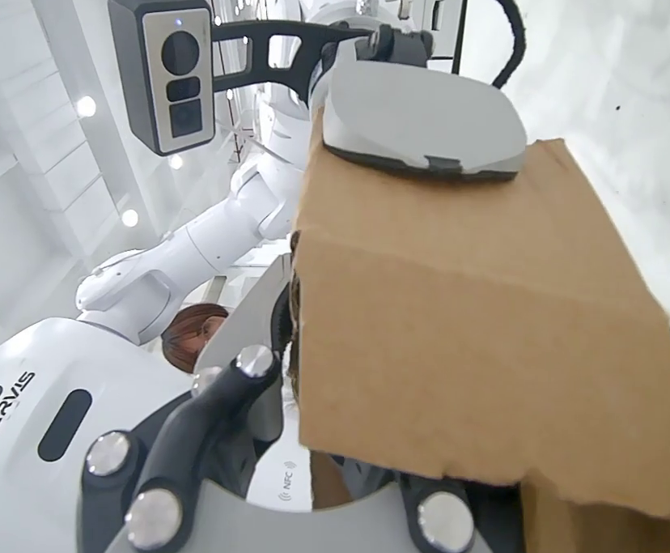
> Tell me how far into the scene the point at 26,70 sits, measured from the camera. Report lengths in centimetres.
336.0 centimetres
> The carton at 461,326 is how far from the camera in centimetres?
7.4 centimetres
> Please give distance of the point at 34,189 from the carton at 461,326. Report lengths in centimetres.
496.9 centimetres
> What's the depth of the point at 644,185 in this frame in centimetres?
21.6 centimetres
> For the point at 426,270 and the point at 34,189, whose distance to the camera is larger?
the point at 34,189
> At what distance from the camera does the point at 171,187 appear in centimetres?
535.0 centimetres
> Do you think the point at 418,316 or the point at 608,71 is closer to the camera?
the point at 418,316
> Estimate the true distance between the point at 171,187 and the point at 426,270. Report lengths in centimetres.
592.4 centimetres
